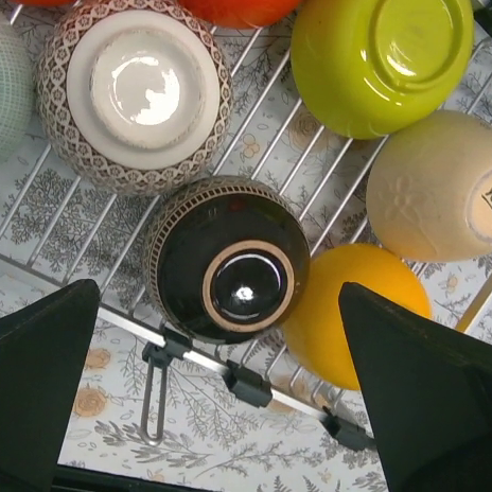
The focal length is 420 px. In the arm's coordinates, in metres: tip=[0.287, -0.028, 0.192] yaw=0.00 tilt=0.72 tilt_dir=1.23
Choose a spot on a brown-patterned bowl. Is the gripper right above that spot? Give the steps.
Brown-patterned bowl: pixel (226, 263)
Going straight down, the gripper lands at: (174, 241)
Error right in the image ≈ 0.024 m
Error up in the image ≈ -0.009 m
Image right, in the arm's axes = (cos(yaw), sin(yaw)) = (cos(0.00), sin(0.00)) = (1.000, 0.000)
Image up, in the arm's axes = (-sin(yaw), cos(yaw)) = (0.000, 1.000)
Move = error right * image right + error up * image up = 0.024 * (1.000, 0.000) + (-0.009) * (0.000, 1.000) = (0.024, -0.009) m
Target = tip + move = (0.287, -0.028) + (0.024, -0.009) = (0.311, -0.037) m
Length of the move = sqrt(0.024^2 + (-0.009)^2) = 0.026 m
Lined up (within 0.02 m)? 0.026 >= 0.02, so no
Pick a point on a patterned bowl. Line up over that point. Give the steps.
Patterned bowl: pixel (135, 91)
Going straight down, the gripper lands at: (174, 241)
Error right in the image ≈ -0.021 m
Error up in the image ≈ 0.076 m
Image right, in the arm's axes = (cos(yaw), sin(yaw)) = (cos(0.00), sin(0.00)) = (1.000, 0.000)
Image up, in the arm's axes = (-sin(yaw), cos(yaw)) = (0.000, 1.000)
Move = error right * image right + error up * image up = -0.021 * (1.000, 0.000) + 0.076 * (0.000, 1.000) = (-0.021, 0.076) m
Target = tip + move = (0.287, -0.028) + (-0.021, 0.076) = (0.266, 0.048) m
Length of the move = sqrt((-0.021)^2 + 0.076^2) = 0.079 m
Lined up before moving (within 0.02 m)? 0.079 >= 0.02, so no
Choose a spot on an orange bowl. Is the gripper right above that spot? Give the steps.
Orange bowl: pixel (228, 4)
Going straight down, the gripper lands at: (174, 241)
Error right in the image ≈ 0.035 m
Error up in the image ≈ 0.129 m
Image right, in the arm's axes = (cos(yaw), sin(yaw)) = (cos(0.00), sin(0.00)) = (1.000, 0.000)
Image up, in the arm's axes = (-sin(yaw), cos(yaw)) = (0.000, 1.000)
Move = error right * image right + error up * image up = 0.035 * (1.000, 0.000) + 0.129 * (0.000, 1.000) = (0.035, 0.129) m
Target = tip + move = (0.287, -0.028) + (0.035, 0.129) = (0.322, 0.101) m
Length of the move = sqrt(0.035^2 + 0.129^2) = 0.134 m
Lined up (within 0.02 m)? 0.134 >= 0.02, so no
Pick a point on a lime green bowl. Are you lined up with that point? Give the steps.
Lime green bowl: pixel (382, 49)
Going straight down, the gripper lands at: (174, 241)
Error right in the image ≈ 0.112 m
Error up in the image ≈ 0.105 m
Image right, in the arm's axes = (cos(yaw), sin(yaw)) = (cos(0.00), sin(0.00)) = (1.000, 0.000)
Image up, in the arm's axes = (-sin(yaw), cos(yaw)) = (0.000, 1.000)
Move = error right * image right + error up * image up = 0.112 * (1.000, 0.000) + 0.105 * (0.000, 1.000) = (0.112, 0.105) m
Target = tip + move = (0.287, -0.028) + (0.112, 0.105) = (0.399, 0.077) m
Length of the move = sqrt(0.112^2 + 0.105^2) = 0.154 m
Lined up (within 0.02 m)? 0.154 >= 0.02, so no
